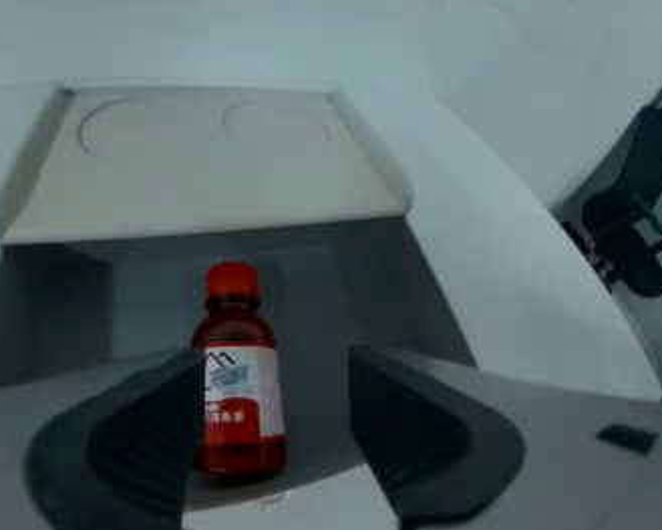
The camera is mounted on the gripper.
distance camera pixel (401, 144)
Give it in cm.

35.1 centimeters

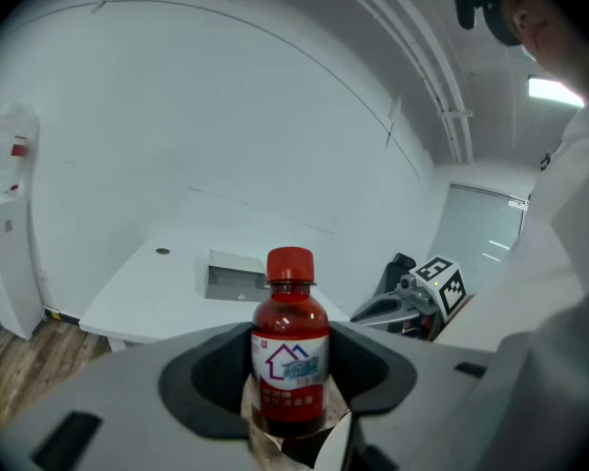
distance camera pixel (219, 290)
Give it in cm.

42.0 centimeters

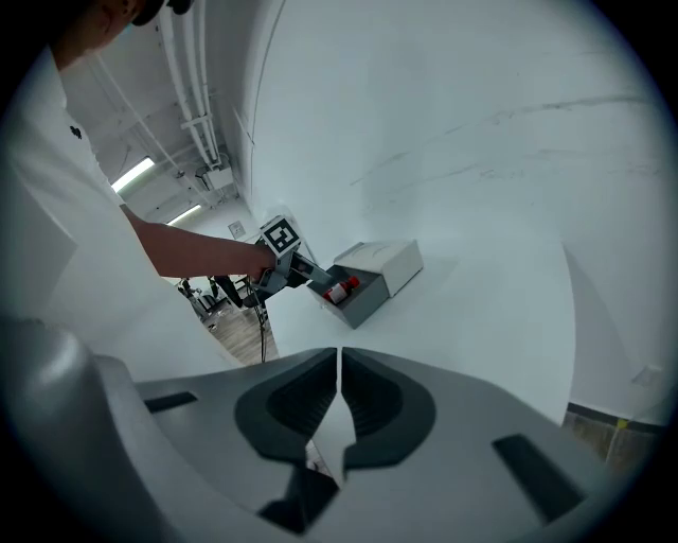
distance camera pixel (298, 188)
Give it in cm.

108.3 centimeters

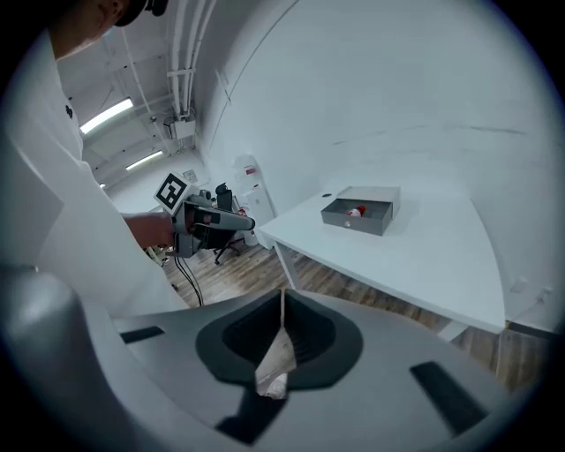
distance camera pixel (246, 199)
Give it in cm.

146.6 centimeters

